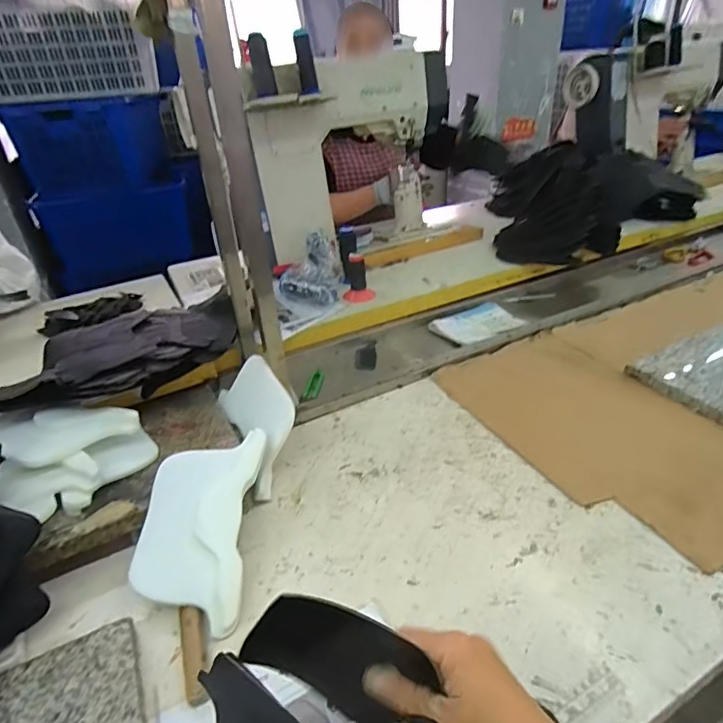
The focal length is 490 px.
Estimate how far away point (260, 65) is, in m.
0.930
